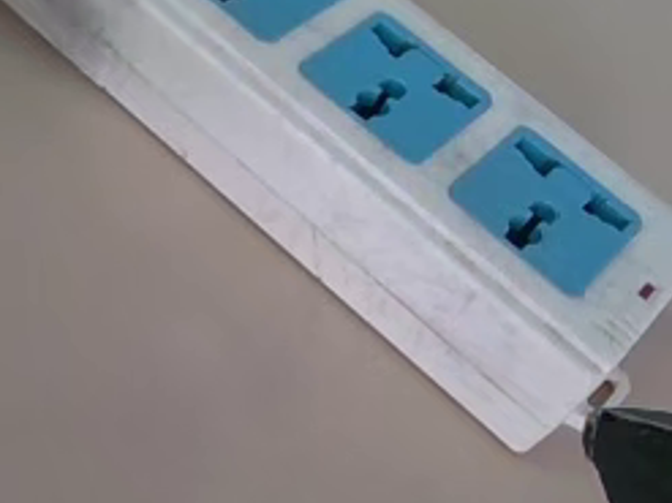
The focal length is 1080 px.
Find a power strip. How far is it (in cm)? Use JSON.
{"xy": [510, 259], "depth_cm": 21.2}
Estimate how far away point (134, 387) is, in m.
0.215
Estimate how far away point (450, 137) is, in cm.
22.6
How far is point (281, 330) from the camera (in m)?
0.232
